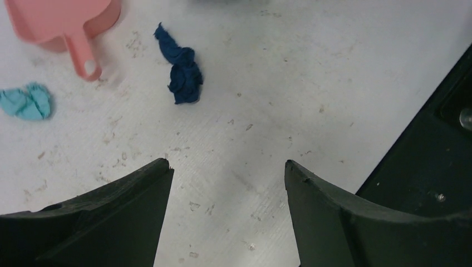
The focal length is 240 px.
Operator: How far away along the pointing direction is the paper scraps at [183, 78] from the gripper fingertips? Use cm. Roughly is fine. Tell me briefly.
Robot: That'd be 17 centimeters.
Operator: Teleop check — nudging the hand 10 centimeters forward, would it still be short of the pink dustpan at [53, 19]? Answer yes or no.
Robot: Yes
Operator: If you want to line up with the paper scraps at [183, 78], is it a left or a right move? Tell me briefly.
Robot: Going by the photo, left.
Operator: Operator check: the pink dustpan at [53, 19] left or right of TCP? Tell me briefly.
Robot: The pink dustpan at [53, 19]? left.
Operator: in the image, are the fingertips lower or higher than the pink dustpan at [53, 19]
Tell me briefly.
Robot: In the image, the fingertips appear lower than the pink dustpan at [53, 19].
